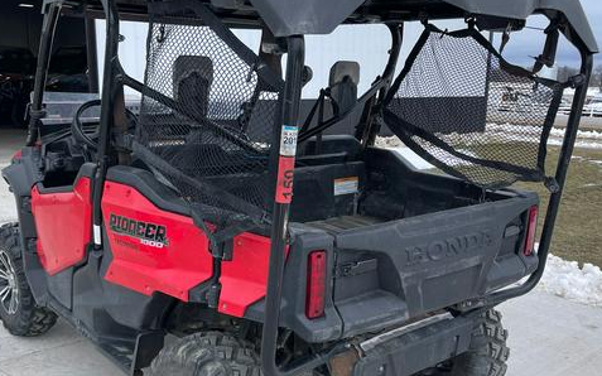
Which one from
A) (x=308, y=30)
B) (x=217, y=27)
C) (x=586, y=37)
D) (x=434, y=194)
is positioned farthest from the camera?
(x=434, y=194)

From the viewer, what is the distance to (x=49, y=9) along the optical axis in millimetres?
3218

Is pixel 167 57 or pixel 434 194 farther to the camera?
pixel 434 194

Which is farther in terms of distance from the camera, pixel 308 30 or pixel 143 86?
pixel 143 86

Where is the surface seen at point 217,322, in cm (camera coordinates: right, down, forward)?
(-35, 56, 277)

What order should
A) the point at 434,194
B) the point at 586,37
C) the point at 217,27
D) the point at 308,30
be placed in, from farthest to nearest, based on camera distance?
the point at 434,194, the point at 586,37, the point at 217,27, the point at 308,30

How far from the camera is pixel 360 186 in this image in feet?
12.1

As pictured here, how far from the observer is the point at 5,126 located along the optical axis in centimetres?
1605

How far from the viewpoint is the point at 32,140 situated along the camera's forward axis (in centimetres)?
379

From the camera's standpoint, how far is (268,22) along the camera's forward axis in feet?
6.20

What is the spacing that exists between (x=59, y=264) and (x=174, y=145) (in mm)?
1175

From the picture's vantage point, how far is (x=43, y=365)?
371cm

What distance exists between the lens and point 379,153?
366cm

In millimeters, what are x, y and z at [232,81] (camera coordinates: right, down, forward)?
(-246, -385, 2367)

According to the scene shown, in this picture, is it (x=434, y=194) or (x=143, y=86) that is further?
(x=434, y=194)

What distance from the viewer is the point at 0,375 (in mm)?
3581

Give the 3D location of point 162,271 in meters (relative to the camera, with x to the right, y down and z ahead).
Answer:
(-0.55, 0.33, 2.59)

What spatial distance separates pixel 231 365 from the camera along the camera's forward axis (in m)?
2.40

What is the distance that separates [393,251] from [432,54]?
1.50 meters

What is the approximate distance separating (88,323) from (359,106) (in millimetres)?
1770

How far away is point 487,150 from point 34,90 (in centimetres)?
245

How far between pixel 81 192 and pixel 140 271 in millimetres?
618

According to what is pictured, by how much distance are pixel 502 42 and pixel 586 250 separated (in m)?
3.89
